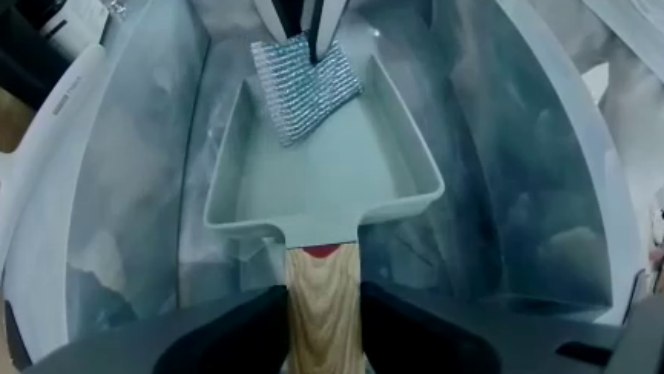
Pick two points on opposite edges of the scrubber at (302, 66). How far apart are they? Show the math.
True size ≈ 7.8 cm
Endpoints: (293, 37), (321, 122)
Size in pixels = √((321 − 293)² + (122 − 37)²) = 89 px
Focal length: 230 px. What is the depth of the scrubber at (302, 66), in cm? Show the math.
Distance from the camera = focal length × true size ÷ size in pixels = 230 × 7.8 ÷ 89 = 20.2 cm
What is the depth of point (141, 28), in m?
0.175
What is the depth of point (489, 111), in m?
0.193
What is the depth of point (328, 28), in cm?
17.9
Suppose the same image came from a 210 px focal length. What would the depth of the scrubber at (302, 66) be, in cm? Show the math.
Distance from the camera = focal length × true size ÷ size in pixels = 210 × 7.8 ÷ 89 = 18.4 cm
